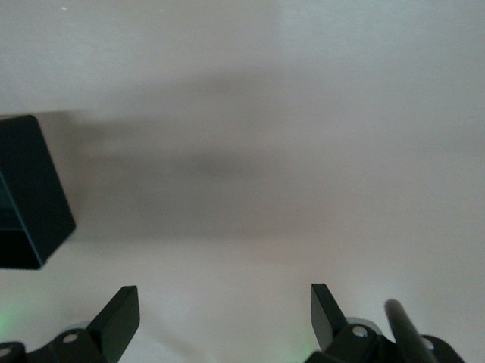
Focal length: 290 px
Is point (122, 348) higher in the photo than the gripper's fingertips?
no
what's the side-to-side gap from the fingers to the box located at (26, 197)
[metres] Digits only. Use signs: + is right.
-0.313
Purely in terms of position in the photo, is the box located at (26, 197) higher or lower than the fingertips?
higher
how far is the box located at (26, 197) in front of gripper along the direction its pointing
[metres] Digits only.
0.277
